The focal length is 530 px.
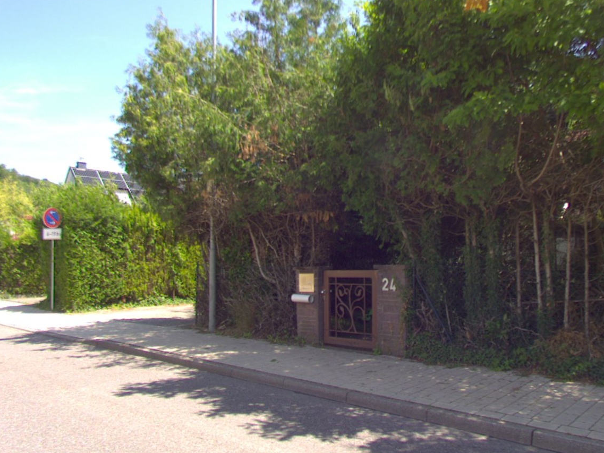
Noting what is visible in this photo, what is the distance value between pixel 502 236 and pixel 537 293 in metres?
0.94

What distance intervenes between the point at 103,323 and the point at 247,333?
4907 mm

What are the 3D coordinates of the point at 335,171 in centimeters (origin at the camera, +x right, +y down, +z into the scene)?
(52, -79, 790)

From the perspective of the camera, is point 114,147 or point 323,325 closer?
point 323,325

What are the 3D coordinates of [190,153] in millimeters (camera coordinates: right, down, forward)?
(-1975, -1266, 9860)

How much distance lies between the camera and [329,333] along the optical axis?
848cm

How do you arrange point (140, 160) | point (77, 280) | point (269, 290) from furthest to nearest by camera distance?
1. point (77, 280)
2. point (140, 160)
3. point (269, 290)

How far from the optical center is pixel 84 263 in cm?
1591

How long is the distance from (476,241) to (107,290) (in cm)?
1201

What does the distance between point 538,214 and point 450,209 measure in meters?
1.11

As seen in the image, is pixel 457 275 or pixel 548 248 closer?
pixel 548 248

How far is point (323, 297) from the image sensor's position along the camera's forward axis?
8545 mm

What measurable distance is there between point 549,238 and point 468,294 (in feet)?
6.03

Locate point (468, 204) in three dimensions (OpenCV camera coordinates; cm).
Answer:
(216, -29, 672)

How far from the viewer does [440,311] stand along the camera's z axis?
286 inches

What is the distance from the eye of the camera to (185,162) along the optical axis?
10064 mm

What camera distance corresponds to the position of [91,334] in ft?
37.0

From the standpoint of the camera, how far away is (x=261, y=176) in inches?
351

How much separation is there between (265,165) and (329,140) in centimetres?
145

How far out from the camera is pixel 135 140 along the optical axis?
10.4 m

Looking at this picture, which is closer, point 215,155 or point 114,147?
point 215,155

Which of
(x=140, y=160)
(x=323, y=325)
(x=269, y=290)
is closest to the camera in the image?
(x=323, y=325)

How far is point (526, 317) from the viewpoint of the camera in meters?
6.46
